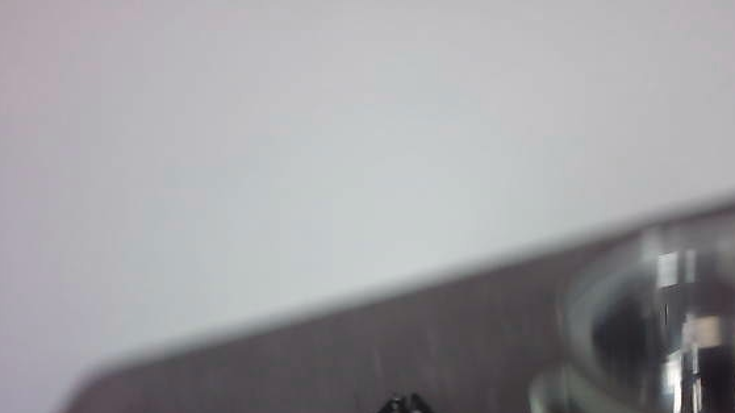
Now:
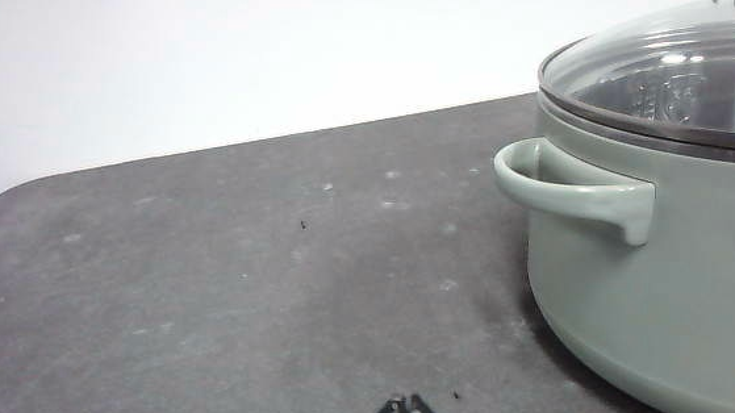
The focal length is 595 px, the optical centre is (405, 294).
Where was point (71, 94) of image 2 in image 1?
[146, 297]
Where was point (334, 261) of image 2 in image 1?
out of view
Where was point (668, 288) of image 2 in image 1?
out of view
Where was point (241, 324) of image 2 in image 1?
out of view
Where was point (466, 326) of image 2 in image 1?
out of view
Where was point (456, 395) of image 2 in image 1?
out of view
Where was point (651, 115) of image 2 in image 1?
[659, 331]
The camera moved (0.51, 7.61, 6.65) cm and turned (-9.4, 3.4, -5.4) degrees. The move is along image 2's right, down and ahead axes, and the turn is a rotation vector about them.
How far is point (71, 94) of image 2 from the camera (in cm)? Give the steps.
Same point in image 1: (146, 297)
Lens distortion: small
Without the rotation = (146, 297) rotated by (9.4, -3.4, 5.4) degrees = (104, 170)
Disparity in y = 170 − 94 = 76 px
Pixels from centre = 170 − 294 = -124 px
Depth = (focal length × move down − pixels from centre × move ahead) ÷ disparity = (595 × 7.61 − (-124) × 6.65) ÷ 76 = (4527.95 − (-824.6)) ÷ 76 = 5352.55 ÷ 76 = 70.4 cm
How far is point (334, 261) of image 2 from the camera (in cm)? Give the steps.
Same point in image 1: out of view, so can't triangulate
Depth ≈ 45.8 cm
